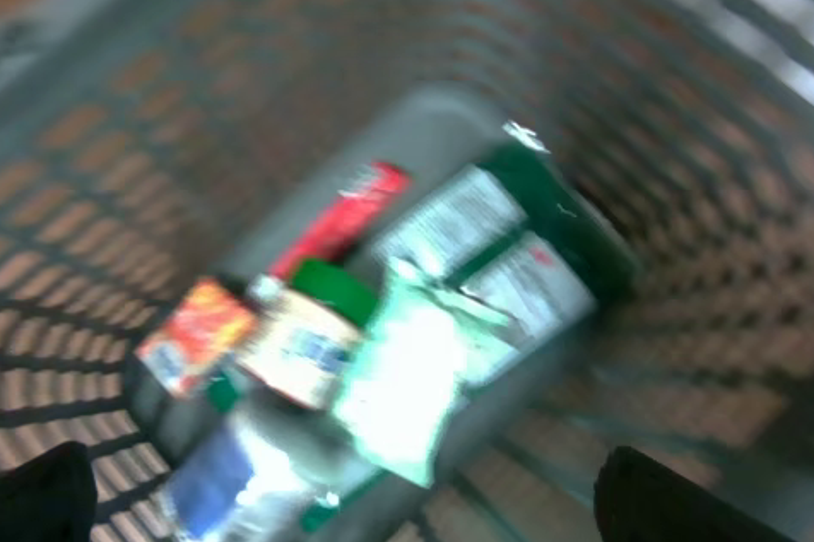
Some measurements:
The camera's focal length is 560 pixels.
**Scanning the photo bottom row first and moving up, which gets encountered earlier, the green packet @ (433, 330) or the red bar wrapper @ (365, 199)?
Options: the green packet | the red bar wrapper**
the green packet

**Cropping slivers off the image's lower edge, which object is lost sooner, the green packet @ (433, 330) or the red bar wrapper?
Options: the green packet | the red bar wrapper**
the green packet

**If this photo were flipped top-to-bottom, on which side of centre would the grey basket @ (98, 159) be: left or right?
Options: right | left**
left

